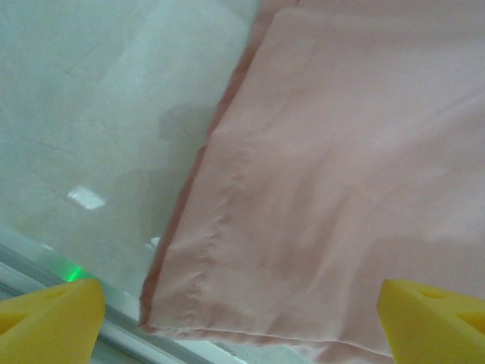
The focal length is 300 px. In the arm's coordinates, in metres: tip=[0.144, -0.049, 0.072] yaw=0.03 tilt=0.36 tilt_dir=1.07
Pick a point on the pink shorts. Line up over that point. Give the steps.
Pink shorts: pixel (341, 167)
Where the gripper would land: (217, 235)
Offset right in the picture ≈ 0.066 m
Offset up in the picture ≈ 0.032 m
Picture right, in the arm's axes = (cos(yaw), sin(yaw)) = (cos(0.03), sin(0.03)) = (1.000, 0.030)
Picture up, in the arm's axes = (-sin(yaw), cos(yaw)) = (-0.030, 1.000)
Move = offset right × picture right + offset up × picture up = 0.066 × (1.000, 0.030) + 0.032 × (-0.030, 1.000) = (0.065, 0.034) m
Goal = tip + move = (0.144, -0.049) + (0.065, 0.034) = (0.209, -0.015) m
Length of the move = √(0.065² + 0.034²) = 0.073 m
Lined up before the move (within 0.02 m)? 0.073 ≥ 0.02, so no
